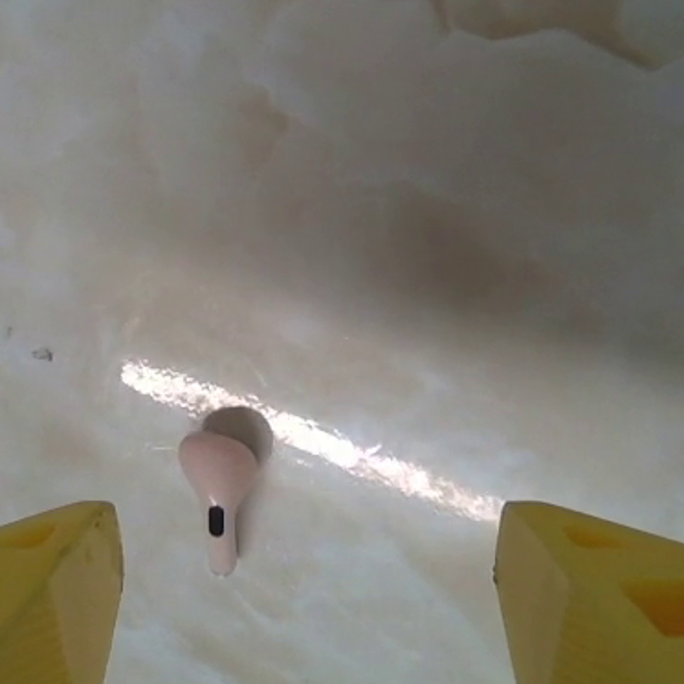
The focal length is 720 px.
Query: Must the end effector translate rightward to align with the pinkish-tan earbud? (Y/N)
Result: N.
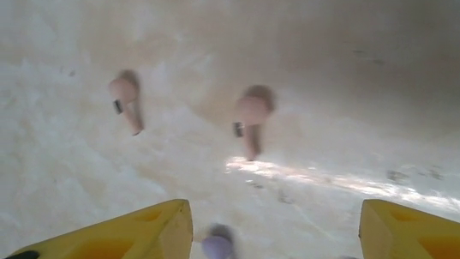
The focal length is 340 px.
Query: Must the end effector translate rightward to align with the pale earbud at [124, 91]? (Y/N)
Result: N.
